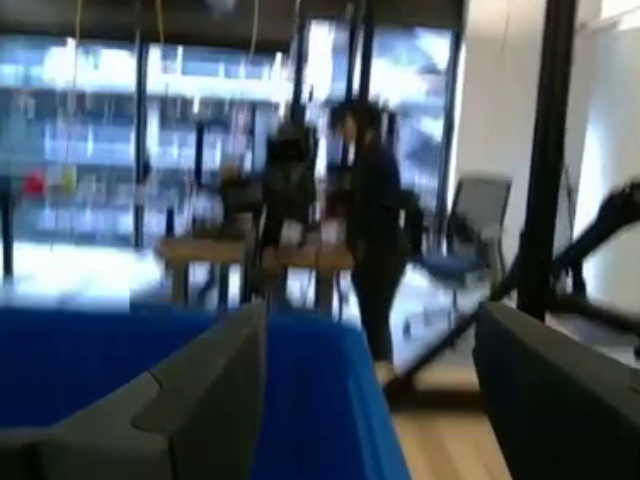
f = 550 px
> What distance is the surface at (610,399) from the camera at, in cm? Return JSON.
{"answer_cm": 6.6}
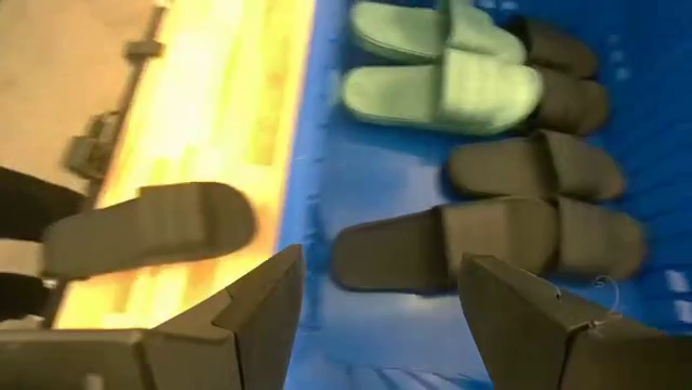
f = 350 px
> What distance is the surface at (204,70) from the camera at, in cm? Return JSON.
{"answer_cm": 55.6}
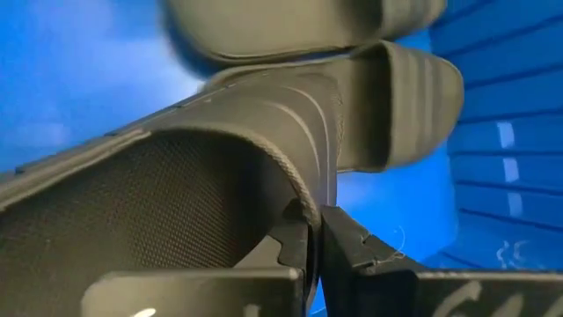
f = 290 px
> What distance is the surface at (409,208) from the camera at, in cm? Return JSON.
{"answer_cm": 28.6}
